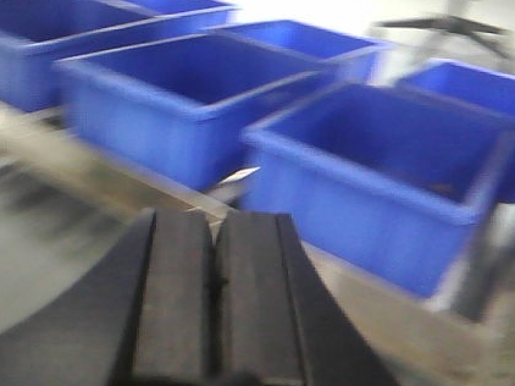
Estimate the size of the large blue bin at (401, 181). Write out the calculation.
Actual span ≈ 36.5 cm
Edge pixels: (271, 117), (481, 221)
Apparent span = √((481 - 271)² + (221 - 117)²) = 234 px
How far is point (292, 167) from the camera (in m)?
0.918
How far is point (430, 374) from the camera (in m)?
0.844
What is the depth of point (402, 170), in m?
1.192
